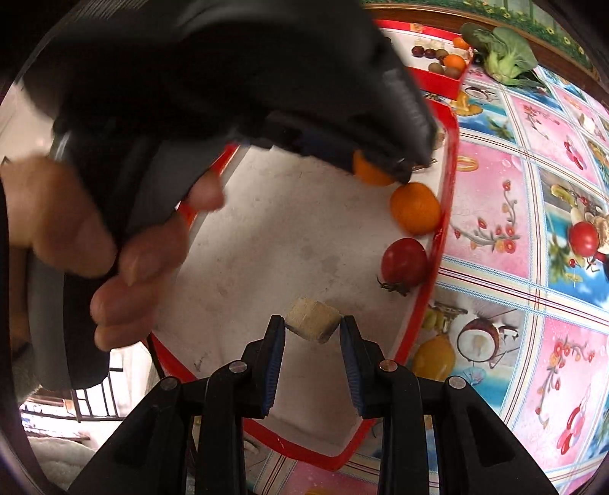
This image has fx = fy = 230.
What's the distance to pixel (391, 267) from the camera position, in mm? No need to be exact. 131
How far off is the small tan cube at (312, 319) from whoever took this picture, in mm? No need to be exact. 112
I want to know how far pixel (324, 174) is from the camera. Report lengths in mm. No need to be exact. 190
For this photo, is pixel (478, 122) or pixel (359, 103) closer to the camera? pixel (359, 103)
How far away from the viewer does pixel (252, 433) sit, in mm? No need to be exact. 112
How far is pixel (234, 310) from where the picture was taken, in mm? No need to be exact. 171
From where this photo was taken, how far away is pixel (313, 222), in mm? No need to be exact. 178
